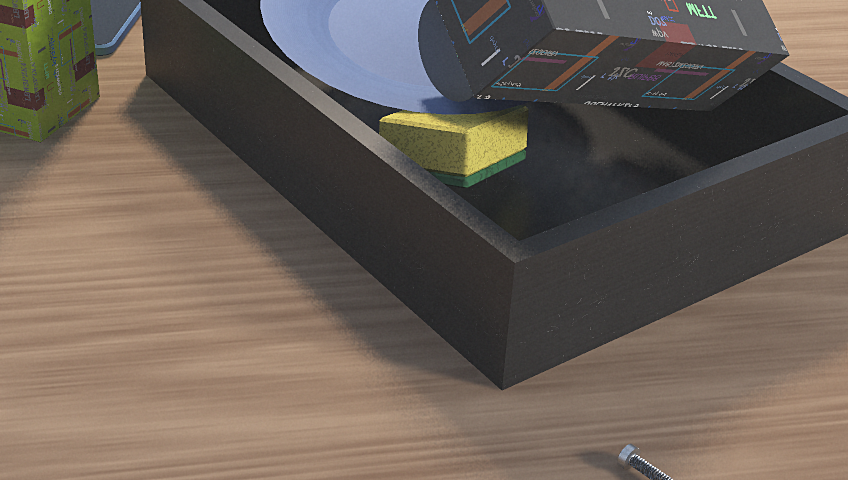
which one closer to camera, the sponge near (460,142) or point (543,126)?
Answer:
sponge near (460,142)
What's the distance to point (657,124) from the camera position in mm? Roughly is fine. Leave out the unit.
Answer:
870
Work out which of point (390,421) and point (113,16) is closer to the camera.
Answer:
point (390,421)
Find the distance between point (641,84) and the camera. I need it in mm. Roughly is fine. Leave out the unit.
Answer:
723
